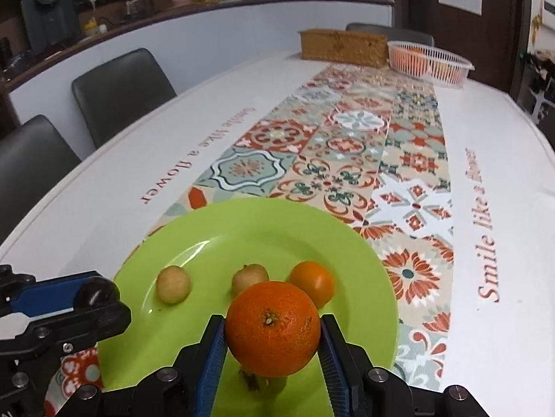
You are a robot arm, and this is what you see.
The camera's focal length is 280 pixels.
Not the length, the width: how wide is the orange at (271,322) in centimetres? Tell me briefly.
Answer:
About 3.8 cm.
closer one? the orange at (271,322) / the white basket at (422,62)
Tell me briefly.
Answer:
Going with the orange.
